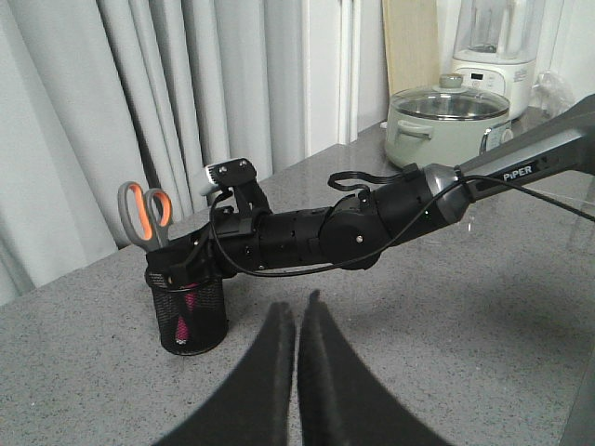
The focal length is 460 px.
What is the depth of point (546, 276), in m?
0.649
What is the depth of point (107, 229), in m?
0.716
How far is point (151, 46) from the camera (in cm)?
69.8
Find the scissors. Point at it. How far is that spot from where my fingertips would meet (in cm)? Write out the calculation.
Where the fingertips would meet: at (296, 334), depth ~ 11.6 cm
Scissors: at (153, 239), depth ~ 48.6 cm
Forward = object depth - fingertip depth = 48.6 - 11.6 = 37.0 cm
Right of the fingertips ~ -15.2 cm
Down from the fingertips ~ 0.4 cm
Straight-line distance = sqrt(forward**2 + right**2 + down**2) = sqrt(37.0**2 + (-15.2)**2 + 0.4**2) = 40.0 cm
